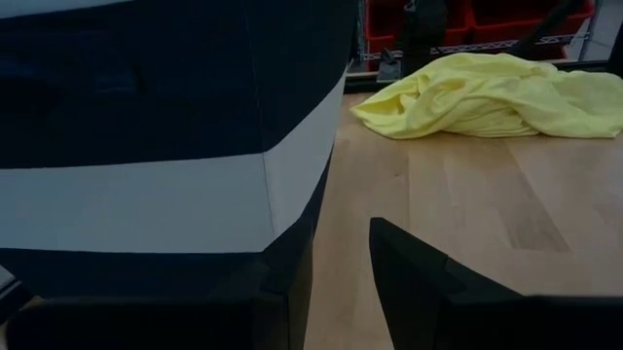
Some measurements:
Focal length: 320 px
Which is nearer in depth, the point at (445,60) or the bin near (146,194)?

The bin near (146,194).

For the point at (69,294) and the point at (206,206), whose distance to the camera is larger?

The point at (69,294).

Which one is deeper in the image, the point at (379,316) or the point at (444,199)?

The point at (444,199).

The point at (441,170) vs the point at (314,186), which is nearer the lens?

The point at (314,186).

